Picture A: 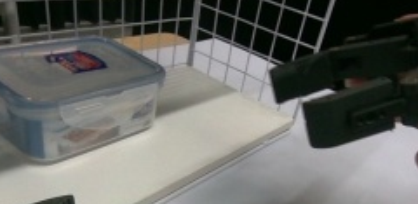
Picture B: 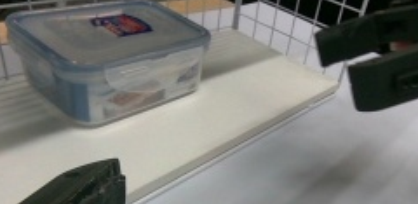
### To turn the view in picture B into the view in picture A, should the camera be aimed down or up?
Up

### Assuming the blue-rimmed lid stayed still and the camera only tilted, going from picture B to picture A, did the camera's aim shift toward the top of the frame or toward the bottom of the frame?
Toward the top of the frame

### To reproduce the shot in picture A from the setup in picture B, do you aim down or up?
Up

